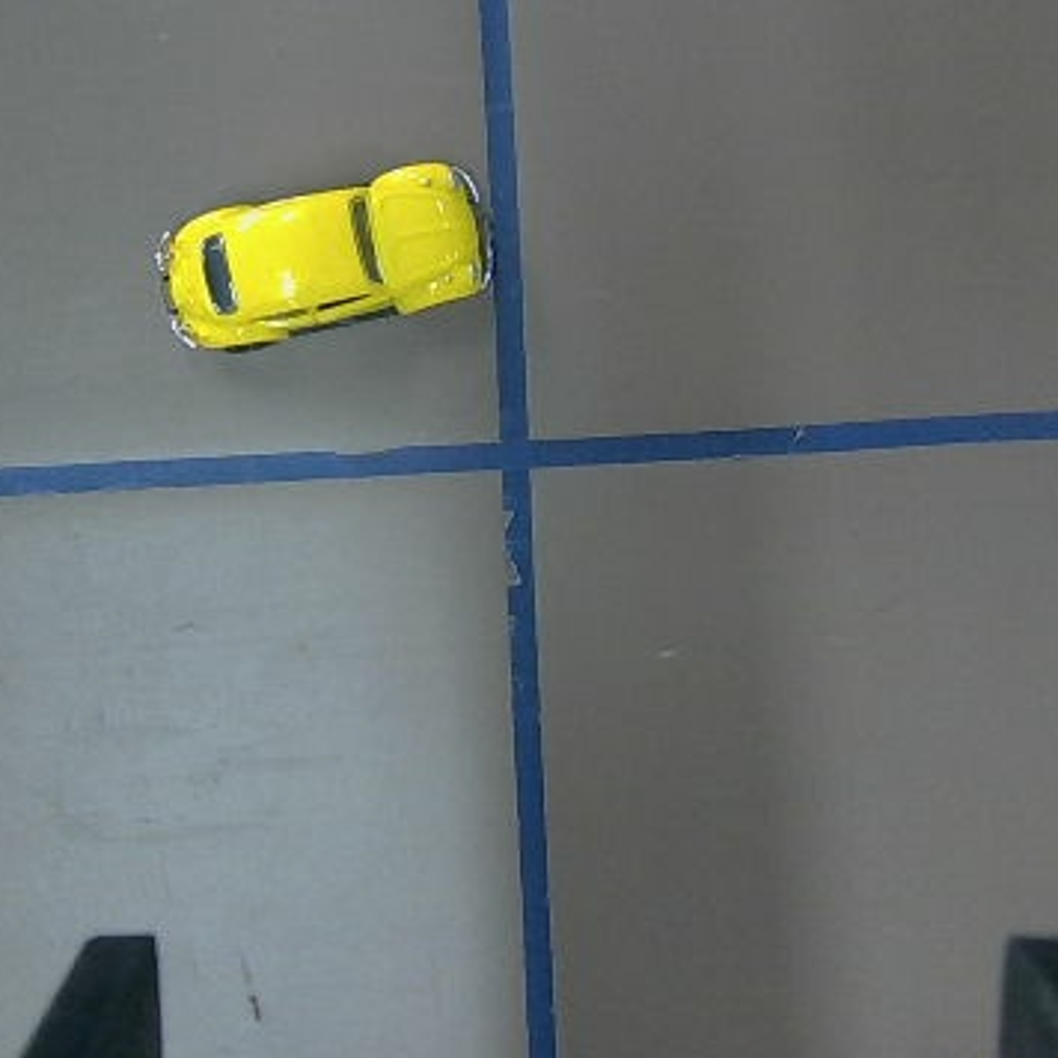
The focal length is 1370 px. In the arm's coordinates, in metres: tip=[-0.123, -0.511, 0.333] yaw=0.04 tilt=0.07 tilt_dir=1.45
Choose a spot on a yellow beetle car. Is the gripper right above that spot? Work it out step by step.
Yellow beetle car: at (265, 274)
Where the gripper would land: (488, 602)
Error right in the picture ~ -0.072 m
Error up in the picture ~ 0.114 m
Picture right, in the arm's axes = (cos(yaw), sin(yaw)) = (cos(0.04), sin(0.04)) = (0.999, 0.040)
Picture up, in the arm's axes = (-sin(yaw), cos(yaw)) = (-0.040, 0.999)
Move = error right * picture right + error up * picture up = -0.072 * (0.999, 0.040) + 0.114 * (-0.040, 0.999) = (-0.076, 0.111) m
Target = tip + move = (-0.123, -0.511) + (-0.076, 0.111) = (-0.199, -0.400) m
Length of the move = sqrt((-0.076)**2 + 0.111**2) = 0.135 m
Lined up (within 0.02 m)? 0.135 >= 0.02, so no
